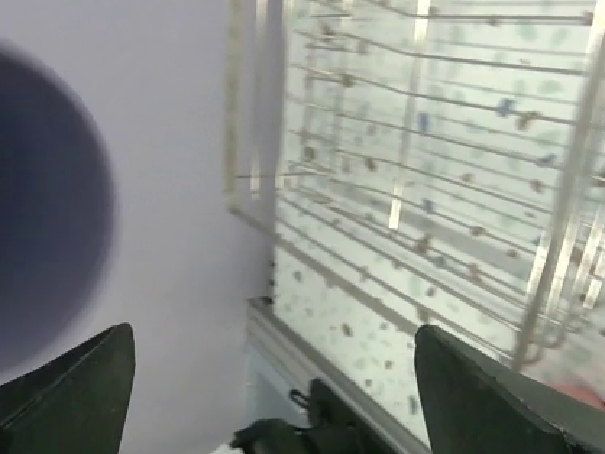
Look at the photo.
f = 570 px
Operator: Quick check: how far is the spot at (252,302) from the spot at (99,339)? Give it in cm.
Robot: 74.6 centimetres
Operator: Depth to the spot at (433,399), please. Give it in cm.
Robot: 13.0 centimetres
Operator: The spot at (99,339) is less than 30 centimetres from camera, true?
Robot: yep
Operator: Calculate the distance from the spot at (433,399) to the spot at (288,433). Give it in cm.
Robot: 49.7 centimetres
Operator: what is distance between the spot at (75,29) and the spot at (19,3)
Give it in cm.
Robot: 6.0 centimetres
Operator: Estimate the camera's range to the spot at (288,433). Give it in cm.
Robot: 59.1 centimetres
